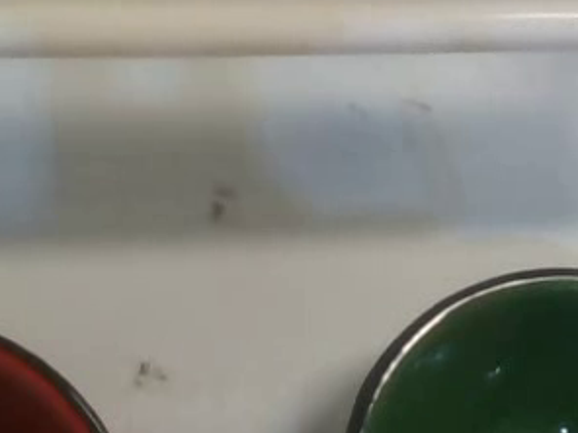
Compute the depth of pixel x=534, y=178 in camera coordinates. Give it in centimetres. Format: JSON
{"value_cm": 46.5}
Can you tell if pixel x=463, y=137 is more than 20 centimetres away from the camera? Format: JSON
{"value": true}
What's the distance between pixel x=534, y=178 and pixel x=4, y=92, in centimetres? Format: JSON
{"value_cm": 20.7}
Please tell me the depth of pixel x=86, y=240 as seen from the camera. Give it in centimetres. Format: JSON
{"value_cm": 43.6}
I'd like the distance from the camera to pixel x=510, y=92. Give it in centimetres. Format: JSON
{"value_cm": 48.2}
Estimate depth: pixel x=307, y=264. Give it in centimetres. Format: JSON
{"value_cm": 44.0}
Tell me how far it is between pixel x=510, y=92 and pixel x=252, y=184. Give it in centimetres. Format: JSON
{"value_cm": 11.5}
